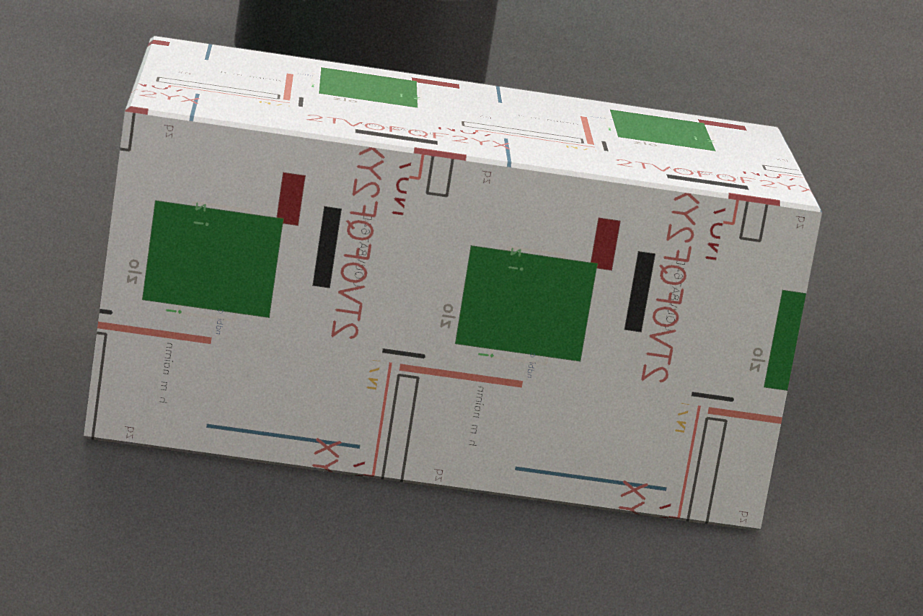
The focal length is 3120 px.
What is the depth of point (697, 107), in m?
0.94
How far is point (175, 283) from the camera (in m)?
0.57
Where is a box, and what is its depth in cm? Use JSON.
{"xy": [451, 284], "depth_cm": 56.9}
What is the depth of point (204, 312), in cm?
56.9
